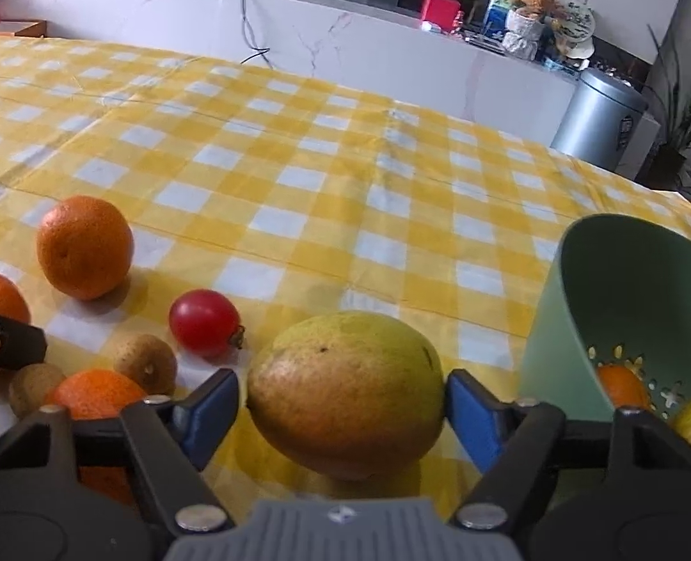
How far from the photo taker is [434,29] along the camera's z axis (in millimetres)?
1476

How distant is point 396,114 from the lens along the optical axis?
0.454 m

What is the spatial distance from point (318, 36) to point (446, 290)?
149.5 cm

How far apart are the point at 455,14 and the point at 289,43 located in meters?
0.608

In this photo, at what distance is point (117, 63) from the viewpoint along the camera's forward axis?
0.429 m

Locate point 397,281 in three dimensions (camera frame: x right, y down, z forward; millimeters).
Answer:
(29, 1, 263)

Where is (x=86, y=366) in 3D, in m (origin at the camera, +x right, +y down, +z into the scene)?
(-0.108, 0.037, 0.177)

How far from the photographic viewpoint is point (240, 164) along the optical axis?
1.054 ft

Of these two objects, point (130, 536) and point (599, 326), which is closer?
point (130, 536)

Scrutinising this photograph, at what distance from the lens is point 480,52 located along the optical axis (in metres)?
1.464

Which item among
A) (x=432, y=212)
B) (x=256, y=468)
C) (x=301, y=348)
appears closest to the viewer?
(x=301, y=348)

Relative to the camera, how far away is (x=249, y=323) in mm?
217

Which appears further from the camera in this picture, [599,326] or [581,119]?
[581,119]

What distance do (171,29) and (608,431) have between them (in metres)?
1.837

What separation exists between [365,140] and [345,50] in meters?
1.312

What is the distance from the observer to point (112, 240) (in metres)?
0.191

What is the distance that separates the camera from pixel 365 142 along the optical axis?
0.390m

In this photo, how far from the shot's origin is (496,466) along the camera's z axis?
72 millimetres

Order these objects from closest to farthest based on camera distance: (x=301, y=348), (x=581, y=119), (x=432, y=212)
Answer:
(x=301, y=348) → (x=432, y=212) → (x=581, y=119)

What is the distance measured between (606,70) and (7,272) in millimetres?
1996

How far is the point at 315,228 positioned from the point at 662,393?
23.7 centimetres

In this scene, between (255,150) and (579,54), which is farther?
(579,54)

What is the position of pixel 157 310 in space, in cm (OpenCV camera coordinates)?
(-8.6, 1.4, 21.0)
